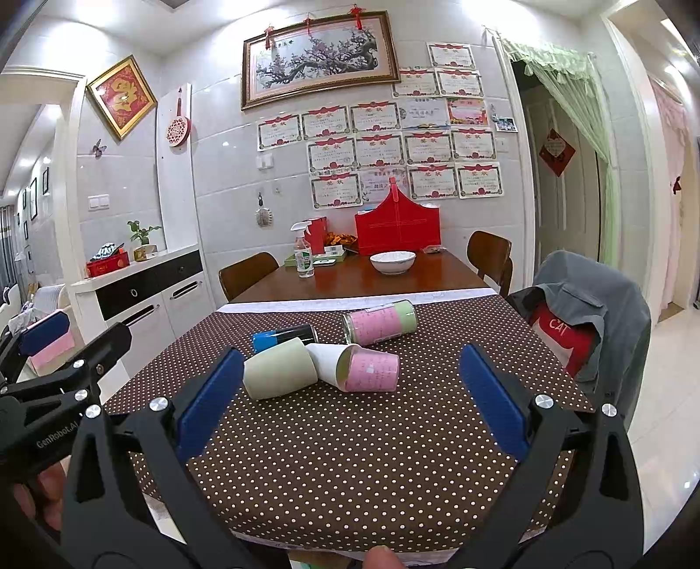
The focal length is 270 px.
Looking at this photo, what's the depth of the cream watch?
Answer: No cream watch in view, so I can't say.
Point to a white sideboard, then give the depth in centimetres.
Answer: (144,293), 110.6 cm
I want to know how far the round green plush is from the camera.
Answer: This image doesn't seem to have a round green plush in it.
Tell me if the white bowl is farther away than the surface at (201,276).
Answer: nope
